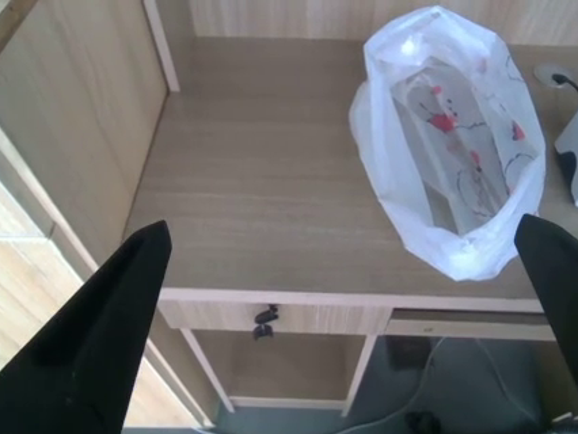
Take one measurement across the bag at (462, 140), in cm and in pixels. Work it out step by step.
True size: about 19.1 cm
Endpoints: (368, 177), (535, 113)
Size in pixels = sqrt((535 - 368)^2 + (177 - 113)^2) = 179 px
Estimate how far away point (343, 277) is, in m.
0.493
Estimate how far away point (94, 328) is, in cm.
8.8
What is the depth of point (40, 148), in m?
0.355
